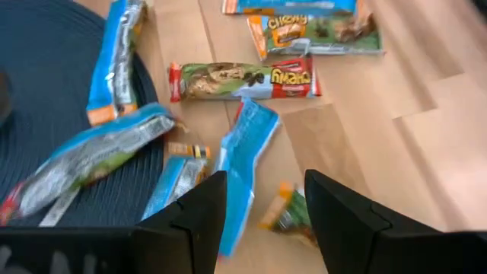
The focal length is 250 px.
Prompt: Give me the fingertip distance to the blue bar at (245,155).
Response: Estimated at 6 cm.

